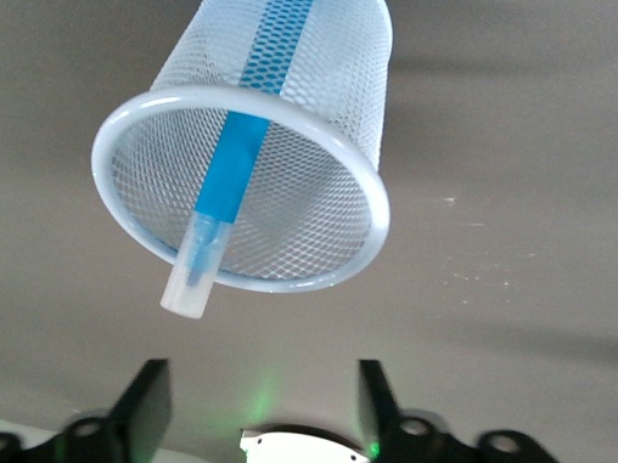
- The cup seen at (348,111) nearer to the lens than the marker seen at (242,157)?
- yep
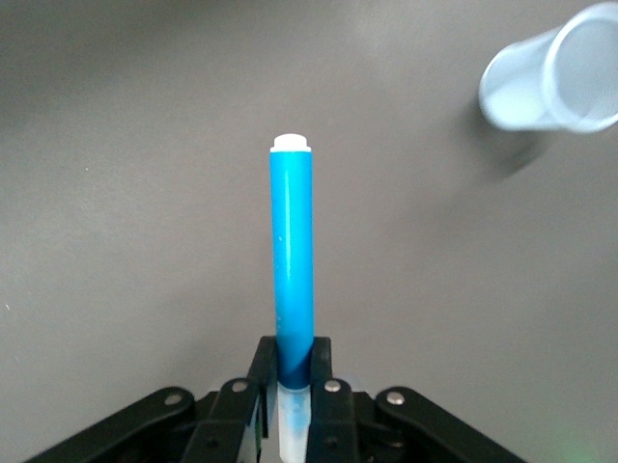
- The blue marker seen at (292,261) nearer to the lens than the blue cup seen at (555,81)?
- yep
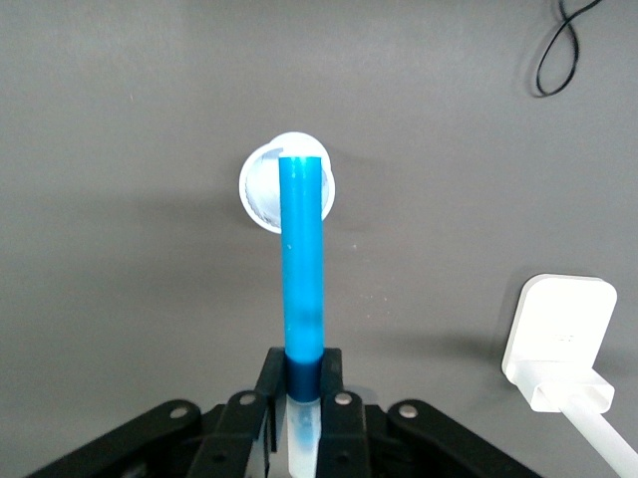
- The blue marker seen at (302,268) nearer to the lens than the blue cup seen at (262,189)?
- yep
